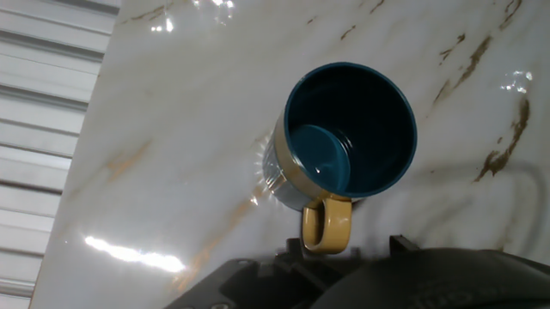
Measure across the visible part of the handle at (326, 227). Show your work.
Physical span ≈ 3.4 cm
Edge pixels: (326, 198), (326, 252)
Span in the image = 252 - 198 = 54 px
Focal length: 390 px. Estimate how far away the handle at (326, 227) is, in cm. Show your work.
Depth = focal length · physical span / span in the image = 390 · 3.4 / 54 = 24.6 cm
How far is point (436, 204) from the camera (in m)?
0.339
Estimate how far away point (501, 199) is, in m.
0.353
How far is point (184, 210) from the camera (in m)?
0.298
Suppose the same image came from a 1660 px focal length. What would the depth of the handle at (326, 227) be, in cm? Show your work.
Depth = focal length · physical span / span in the image = 1660 · 3.4 / 54 = 104.5 cm
